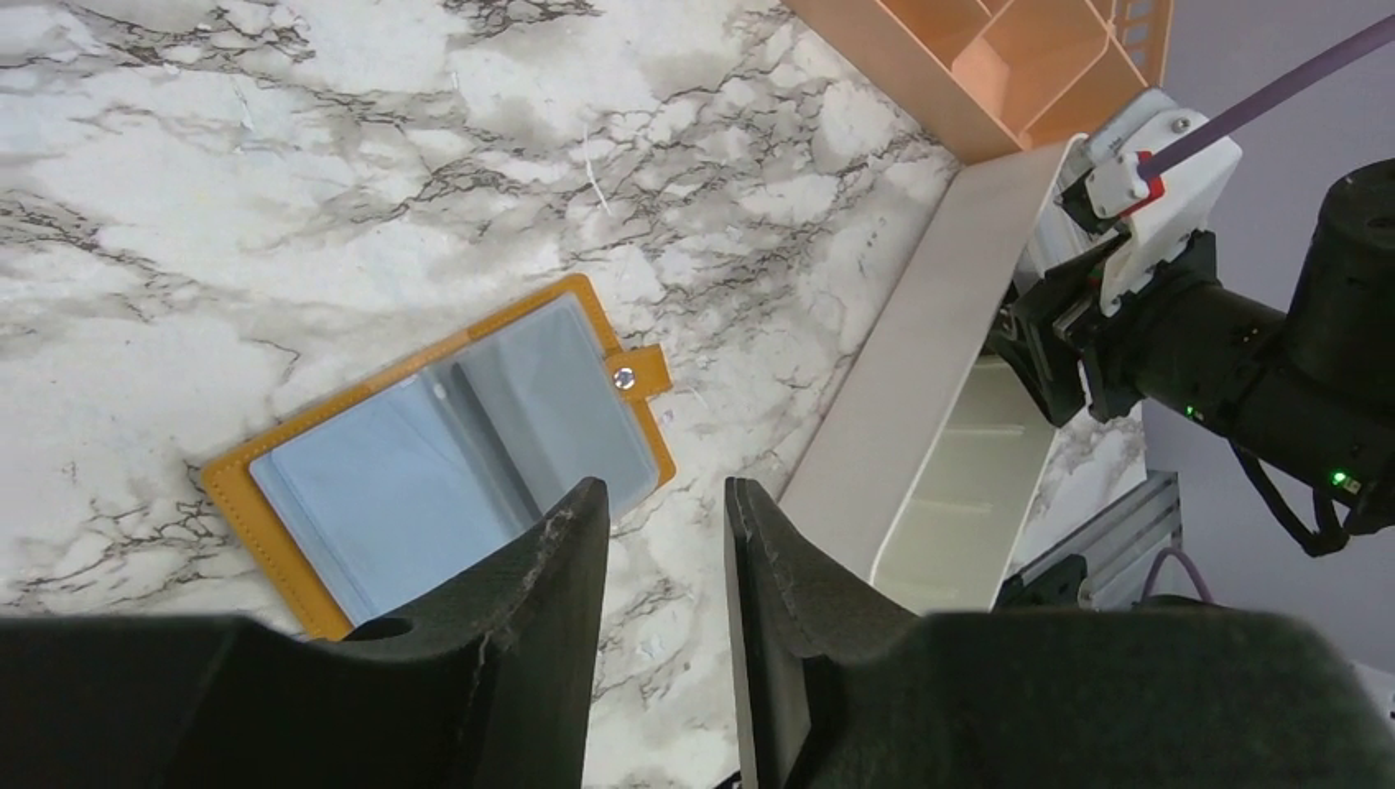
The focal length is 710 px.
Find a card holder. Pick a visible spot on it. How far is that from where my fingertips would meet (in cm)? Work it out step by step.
Where the fingertips would meet: pixel (669, 493), depth ≈ 14.9 cm
Card holder: pixel (413, 472), depth ≈ 25.6 cm
Forward = object depth - fingertip depth = 25.6 - 14.9 = 10.7 cm
Right of the fingertips ≈ -9.8 cm
Down from the fingertips ≈ 0.6 cm
Straight-line distance = sqrt(forward^2 + right^2 + down^2) = sqrt(10.7^2 + (-9.8)^2 + 0.6^2) = 14.5 cm
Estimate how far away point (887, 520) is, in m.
0.319
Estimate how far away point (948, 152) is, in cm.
47.5
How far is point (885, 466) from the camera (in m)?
0.342
